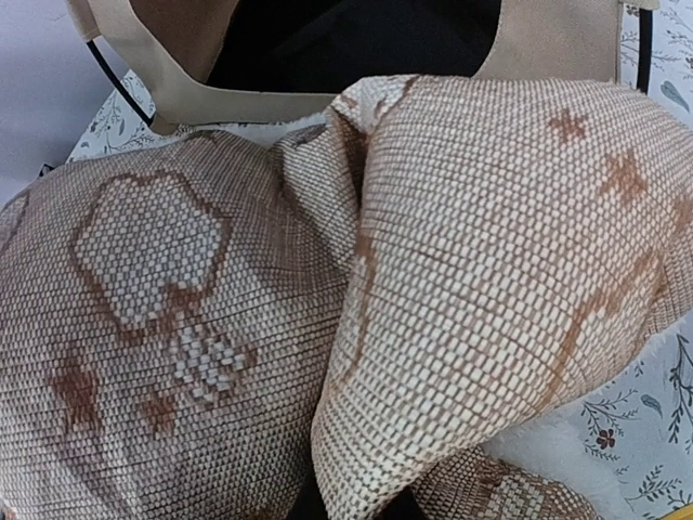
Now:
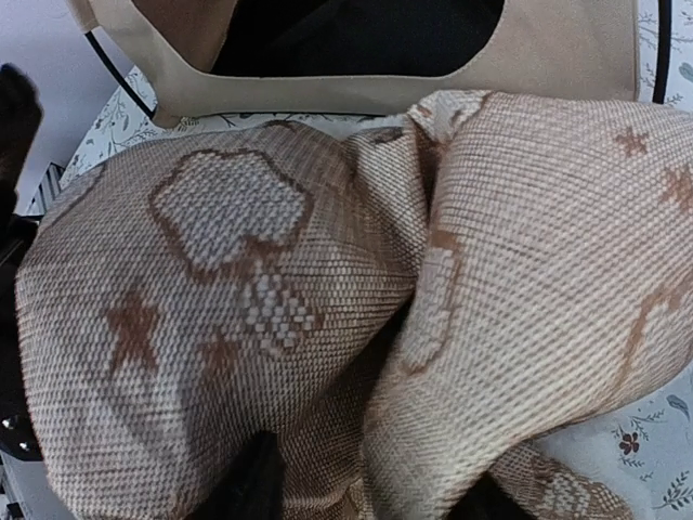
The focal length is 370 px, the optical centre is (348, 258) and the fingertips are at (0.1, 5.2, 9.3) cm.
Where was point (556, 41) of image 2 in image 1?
[541, 64]
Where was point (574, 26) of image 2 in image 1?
[559, 51]
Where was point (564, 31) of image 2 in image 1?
[549, 55]
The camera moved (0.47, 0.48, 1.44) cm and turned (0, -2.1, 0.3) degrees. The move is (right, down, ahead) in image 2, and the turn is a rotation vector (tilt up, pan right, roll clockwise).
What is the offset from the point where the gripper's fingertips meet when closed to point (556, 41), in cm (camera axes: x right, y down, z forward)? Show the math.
In image 1: (541, 64)
Lens distortion: too large to triangulate
Depth by eye ≈ 12.8 cm
Right of the camera ≈ 9.3 cm
Down from the camera ≈ -9.7 cm
Offset = (right, down, depth) - fingertips = (9.3, -9.7, 12.8) - (0.1, 5.2, 9.3) = (9.2, -14.9, 3.5) cm
Between the fingers? no
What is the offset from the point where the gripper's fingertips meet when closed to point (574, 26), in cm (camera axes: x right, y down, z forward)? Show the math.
In image 1: (559, 51)
Lens distortion: too large to triangulate
Depth by eye ≈ 11.7 cm
Right of the camera ≈ 9.8 cm
Down from the camera ≈ -10.0 cm
Offset = (right, down, depth) - fingertips = (9.8, -10.0, 11.7) - (0.1, 5.2, 9.3) = (9.7, -15.2, 2.4) cm
Between the fingers? no
